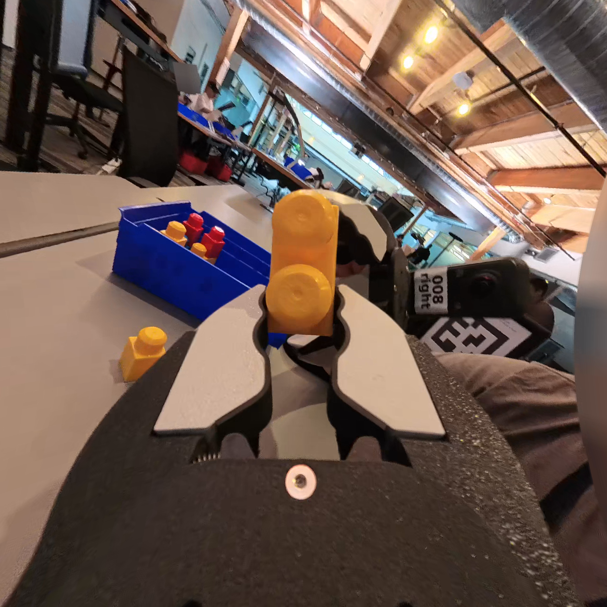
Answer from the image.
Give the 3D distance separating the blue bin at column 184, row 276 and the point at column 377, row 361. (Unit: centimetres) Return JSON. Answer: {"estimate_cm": 36.1}
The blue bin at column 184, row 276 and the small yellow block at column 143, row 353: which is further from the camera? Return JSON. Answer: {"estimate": "blue bin"}
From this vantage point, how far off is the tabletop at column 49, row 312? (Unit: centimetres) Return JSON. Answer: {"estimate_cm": 28.1}
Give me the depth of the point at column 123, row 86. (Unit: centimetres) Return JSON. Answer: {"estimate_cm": 95.0}
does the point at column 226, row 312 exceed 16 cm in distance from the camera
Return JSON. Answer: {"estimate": false}
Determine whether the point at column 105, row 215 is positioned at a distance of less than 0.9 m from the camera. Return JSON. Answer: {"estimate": true}
